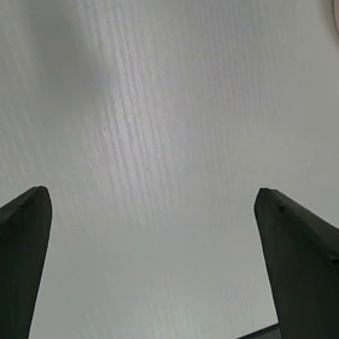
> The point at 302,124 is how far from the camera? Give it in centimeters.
30.4
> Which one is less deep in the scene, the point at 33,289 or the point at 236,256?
point at 33,289
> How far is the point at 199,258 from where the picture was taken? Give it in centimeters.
31.6
